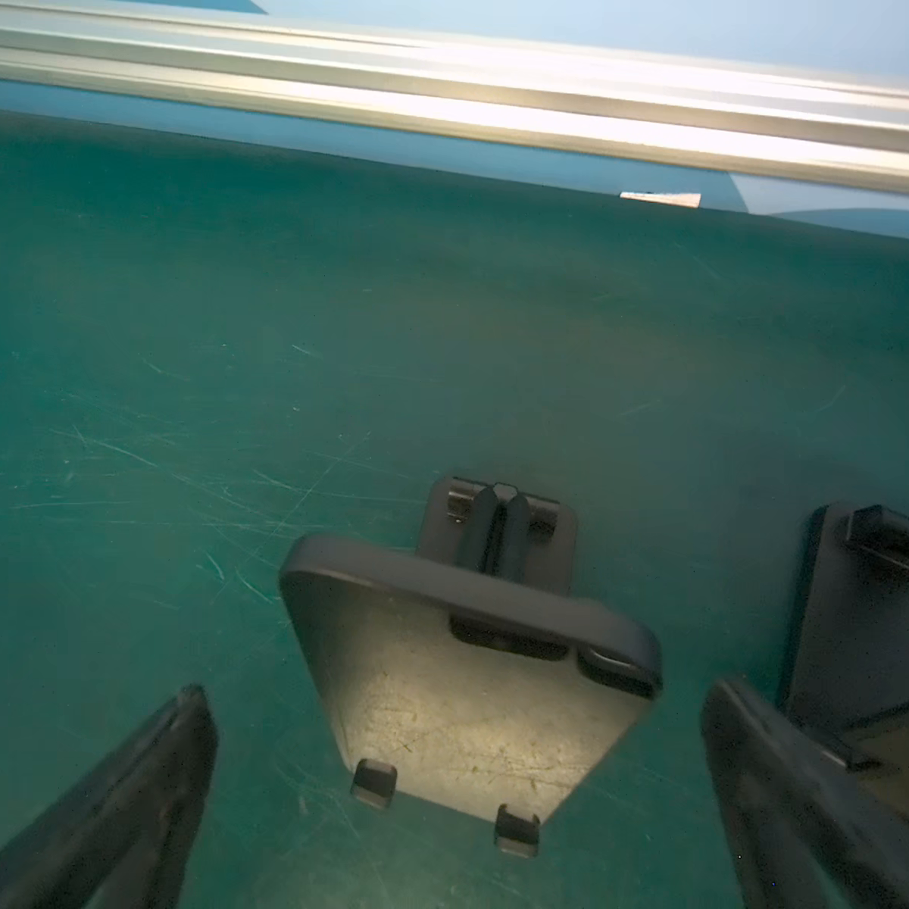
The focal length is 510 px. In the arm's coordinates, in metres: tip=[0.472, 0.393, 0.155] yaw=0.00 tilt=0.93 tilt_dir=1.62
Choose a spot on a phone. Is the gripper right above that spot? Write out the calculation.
Phone: at (425, 676)
Going straight down, the gripper lands at: (451, 726)
Gap right in the image ~ -0.004 m
Gap up in the image ~ 0.009 m
Image right, in the arm's axes = (cos(yaw), sin(yaw)) = (cos(0.00), sin(0.00)) = (1.000, 0.000)
Image up, in the arm's axes = (-sin(yaw), cos(yaw)) = (0.000, 1.000)
Move = gap right * image right + gap up * image up = -0.004 * (1.000, 0.000) + 0.009 * (0.000, 1.000) = (-0.004, 0.009) m
Goal = tip + move = (0.472, 0.393) + (-0.004, 0.009) = (0.468, 0.402) m
Distance to move = sqrt((-0.004)**2 + 0.009**2) = 0.010 m
Lined up (within 0.02 m)? 0.010 < 0.02, so yes
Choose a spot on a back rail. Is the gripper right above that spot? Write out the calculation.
Back rail: at (504, 103)
Going straight down, the gripper lands at: (451, 726)
Gap right in the image ~ 0.026 m
Gap up in the image ~ 0.256 m
Image right, in the arm's axes = (cos(yaw), sin(yaw)) = (cos(0.00), sin(0.00)) = (1.000, 0.000)
Image up, in the arm's axes = (-sin(yaw), cos(yaw)) = (0.000, 1.000)
Move = gap right * image right + gap up * image up = 0.026 * (1.000, 0.000) + 0.256 * (0.000, 1.000) = (0.026, 0.256) m
Goal = tip + move = (0.472, 0.393) + (0.026, 0.256) = (0.498, 0.649) m
Distance to move = sqrt(0.026**2 + 0.256**2) = 0.257 m
Lined up (within 0.02 m)? 0.257 >= 0.02, so no
